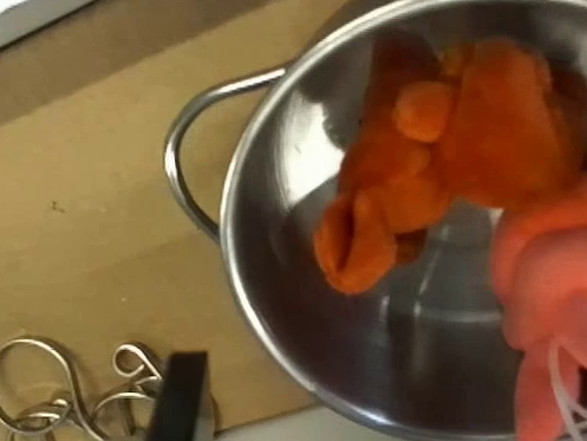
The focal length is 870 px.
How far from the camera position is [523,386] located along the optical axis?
200 millimetres

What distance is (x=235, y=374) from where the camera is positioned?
0.295 m

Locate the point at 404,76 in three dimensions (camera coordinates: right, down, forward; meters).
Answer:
(0.027, -0.034, 0.210)

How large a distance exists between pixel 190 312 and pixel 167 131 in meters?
0.063

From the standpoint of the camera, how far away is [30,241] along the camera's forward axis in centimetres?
28.8

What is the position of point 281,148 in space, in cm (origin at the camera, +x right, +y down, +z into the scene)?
(-0.3, -1.9, 23.0)

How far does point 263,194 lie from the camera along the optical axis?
226 mm

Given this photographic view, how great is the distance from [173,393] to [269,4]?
13.5cm

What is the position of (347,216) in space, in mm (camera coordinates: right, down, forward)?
(13, -1, 206)

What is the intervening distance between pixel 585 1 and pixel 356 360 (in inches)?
4.25

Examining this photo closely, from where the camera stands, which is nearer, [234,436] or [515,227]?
[515,227]

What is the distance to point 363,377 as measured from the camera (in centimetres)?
22.9

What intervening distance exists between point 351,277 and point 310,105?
51 millimetres

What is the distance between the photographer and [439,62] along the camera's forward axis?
0.692ft

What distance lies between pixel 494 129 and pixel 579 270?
39mm

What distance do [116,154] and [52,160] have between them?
21 millimetres

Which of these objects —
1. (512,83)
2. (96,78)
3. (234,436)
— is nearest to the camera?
(512,83)

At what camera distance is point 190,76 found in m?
0.254

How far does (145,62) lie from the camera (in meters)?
0.255

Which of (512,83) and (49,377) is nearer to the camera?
(512,83)

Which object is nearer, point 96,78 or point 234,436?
point 96,78

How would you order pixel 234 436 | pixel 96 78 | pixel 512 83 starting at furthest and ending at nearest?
pixel 234 436
pixel 96 78
pixel 512 83

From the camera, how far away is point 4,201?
0.283m
